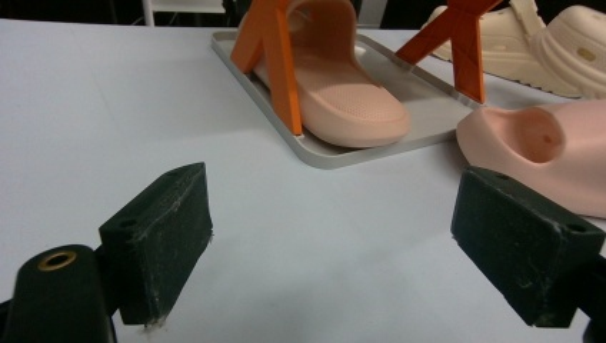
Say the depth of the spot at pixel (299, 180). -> The spot at pixel (299, 180) sits about 0.214 meters away.
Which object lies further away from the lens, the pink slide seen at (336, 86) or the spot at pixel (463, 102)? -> The spot at pixel (463, 102) lies farther out.
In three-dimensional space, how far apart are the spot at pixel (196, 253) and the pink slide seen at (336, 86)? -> The distance is about 0.191 meters.
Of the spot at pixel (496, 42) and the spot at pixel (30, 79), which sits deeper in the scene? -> The spot at pixel (496, 42) is further.
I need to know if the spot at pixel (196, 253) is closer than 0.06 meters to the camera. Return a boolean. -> False
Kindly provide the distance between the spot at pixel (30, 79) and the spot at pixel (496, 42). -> About 0.557 meters apart.
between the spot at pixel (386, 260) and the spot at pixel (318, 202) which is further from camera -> The spot at pixel (318, 202), it's more distant.
